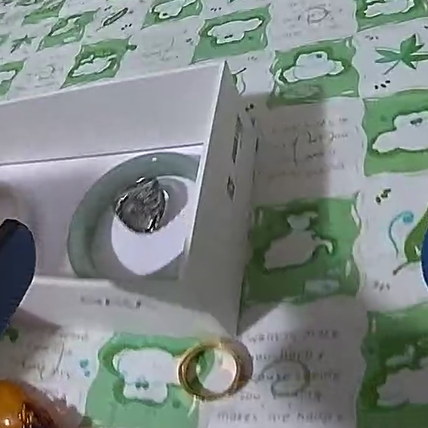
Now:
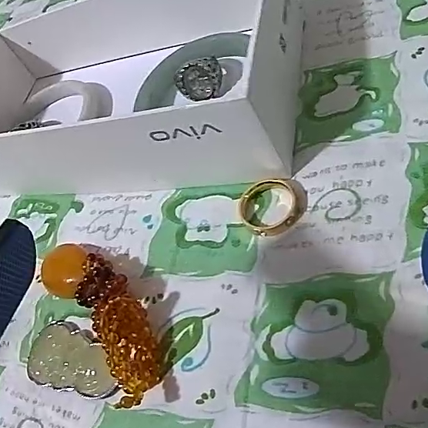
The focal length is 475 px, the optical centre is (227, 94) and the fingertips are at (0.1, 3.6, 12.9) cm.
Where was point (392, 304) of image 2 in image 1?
out of view
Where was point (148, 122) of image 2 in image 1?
[77, 290]
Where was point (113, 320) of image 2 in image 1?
out of view
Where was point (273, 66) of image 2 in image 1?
[219, 220]
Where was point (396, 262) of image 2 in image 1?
out of view
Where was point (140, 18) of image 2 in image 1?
[80, 124]
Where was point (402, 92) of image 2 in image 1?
[363, 247]
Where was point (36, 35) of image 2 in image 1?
out of view
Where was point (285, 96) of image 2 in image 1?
[231, 251]
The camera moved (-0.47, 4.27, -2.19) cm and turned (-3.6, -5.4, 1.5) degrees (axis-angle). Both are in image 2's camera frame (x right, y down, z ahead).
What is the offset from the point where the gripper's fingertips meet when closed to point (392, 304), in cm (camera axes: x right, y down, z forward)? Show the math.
Match in image 1: out of view, so can't triangulate
Depth by eye ≈ 12.3 cm
Right of the camera ≈ 4.8 cm
Down from the camera ≈ 6.1 cm
Offset = (right, down, depth) - fingertips = (4.8, 6.1, 12.3) - (0.1, 3.6, 12.9) = (4.7, 2.5, -0.6) cm
Between the fingers? no
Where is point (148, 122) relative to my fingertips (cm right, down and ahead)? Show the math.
Match in image 1: (77, 290)
Lens distortion: too large to triangulate
Depth by eye ≈ 15.9 cm
Right of the camera = (x - centre x) * depth / focal length = (148 - 227) * 15.9 / 475 = -2.6 cm
Down from the camera = (y - centre y) * depth / focal length = (122 - 94) * 15.9 / 475 = 0.9 cm
Offset = (right, down, depth) - fingertips = (-2.6, 0.9, 15.9) - (0.1, 3.6, 12.9) = (-2.7, -2.7, 3.0) cm
Between the fingers? no
